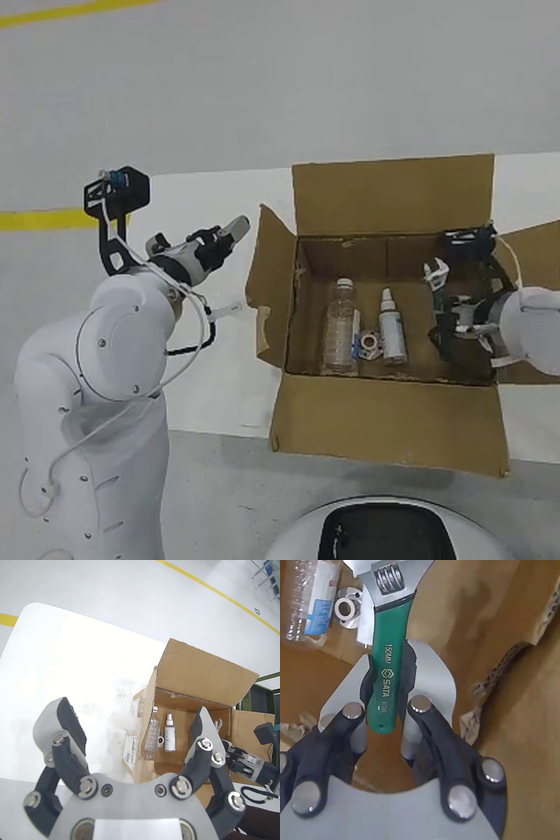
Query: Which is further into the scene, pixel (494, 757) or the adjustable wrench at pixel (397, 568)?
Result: pixel (494, 757)
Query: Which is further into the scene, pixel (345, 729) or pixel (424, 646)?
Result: pixel (424, 646)
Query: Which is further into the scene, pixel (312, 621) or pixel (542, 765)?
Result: pixel (312, 621)
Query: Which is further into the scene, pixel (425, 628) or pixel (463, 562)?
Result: pixel (425, 628)
